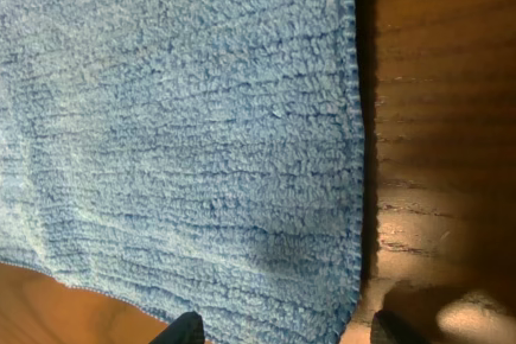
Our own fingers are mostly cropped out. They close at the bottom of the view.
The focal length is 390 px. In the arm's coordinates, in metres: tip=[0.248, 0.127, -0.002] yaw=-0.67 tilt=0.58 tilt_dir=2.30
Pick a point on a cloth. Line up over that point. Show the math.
Cloth: pixel (141, 132)
Going straight down, the gripper lands at: (304, 319)
Offset right in the image ≈ -0.062 m
Offset up in the image ≈ 0.044 m
Image right, in the arm's axes = (cos(yaw), sin(yaw)) = (cos(-0.67), sin(-0.67)) = (0.784, -0.621)
Image up, in the arm's axes = (-sin(yaw), cos(yaw)) = (0.621, 0.784)
Move = offset right * image right + offset up * image up = -0.062 * (0.784, -0.621) + 0.044 * (0.621, 0.784) = (-0.021, 0.073) m
Goal = tip + move = (0.248, 0.127) + (-0.021, 0.073) = (0.227, 0.200) m
Length of the move = sqrt((-0.021)^2 + 0.073^2) = 0.076 m
Already lined up (within 0.02 m)? 0.076 >= 0.02, so no
